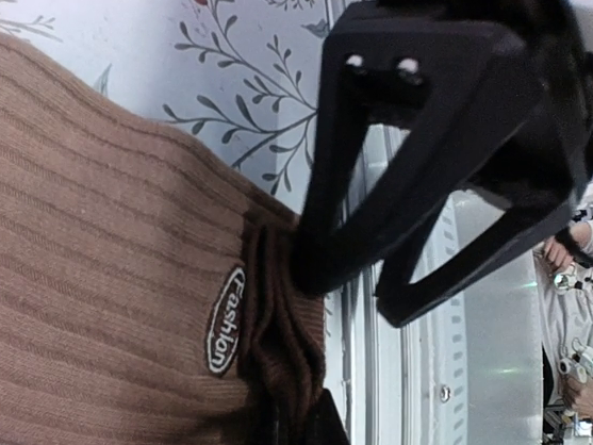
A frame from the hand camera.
Vector, fingertips to the oval label, camera axes x right, y down, z forward, centimetres. (-1.9, -2.6, -0.4)
The sock's position minus the fingertip position, in camera axes x right, y down, z forward, units of centimetres: what is it? (-3.6, -3.2, -2.1)
